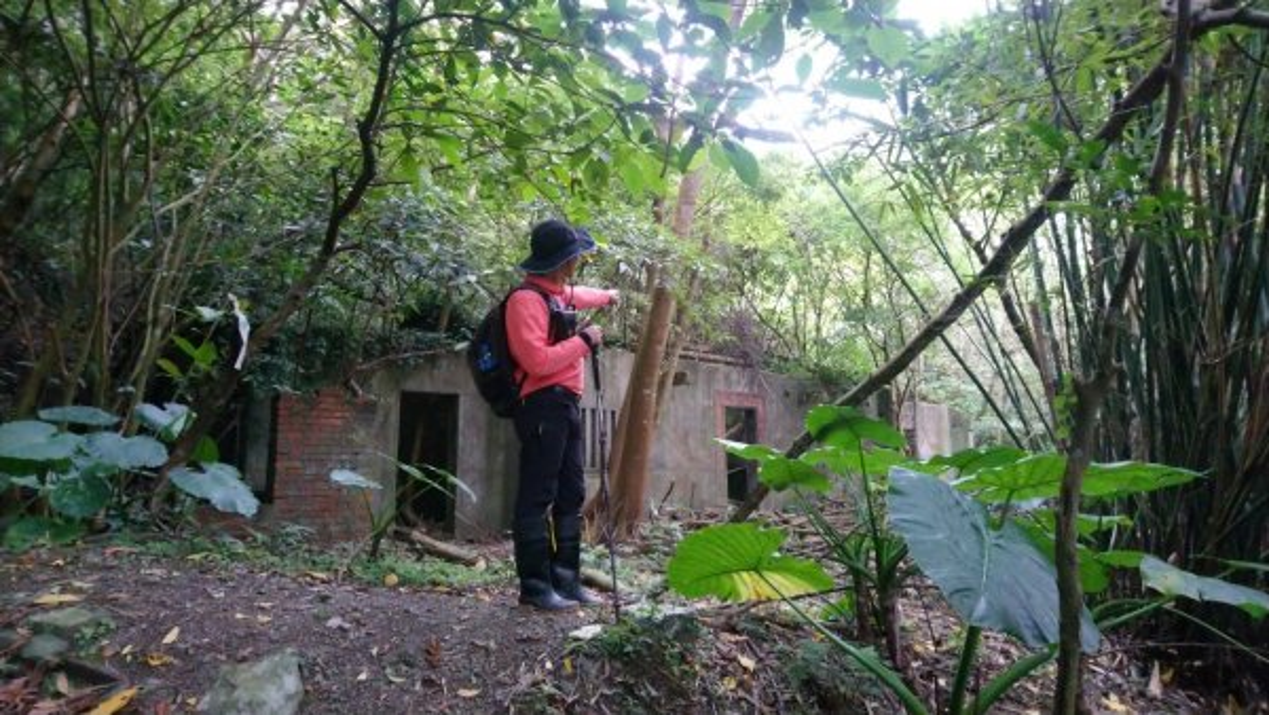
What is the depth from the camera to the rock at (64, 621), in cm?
249.2
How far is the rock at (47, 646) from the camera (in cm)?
235.2
